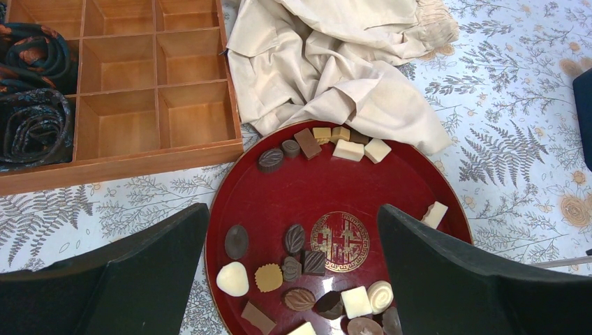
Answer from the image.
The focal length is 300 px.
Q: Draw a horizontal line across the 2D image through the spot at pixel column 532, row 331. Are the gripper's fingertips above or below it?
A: above
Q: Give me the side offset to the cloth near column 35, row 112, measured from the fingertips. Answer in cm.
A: 28.1 centimeters left
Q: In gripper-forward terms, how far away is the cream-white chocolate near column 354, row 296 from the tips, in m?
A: about 0.018 meters
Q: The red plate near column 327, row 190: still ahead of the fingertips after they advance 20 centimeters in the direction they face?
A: no
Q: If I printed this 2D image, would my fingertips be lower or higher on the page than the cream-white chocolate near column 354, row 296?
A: higher
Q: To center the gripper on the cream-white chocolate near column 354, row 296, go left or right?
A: right
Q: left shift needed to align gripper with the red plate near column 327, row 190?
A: no
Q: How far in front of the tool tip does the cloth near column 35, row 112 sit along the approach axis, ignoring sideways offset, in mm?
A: about 173 millimeters
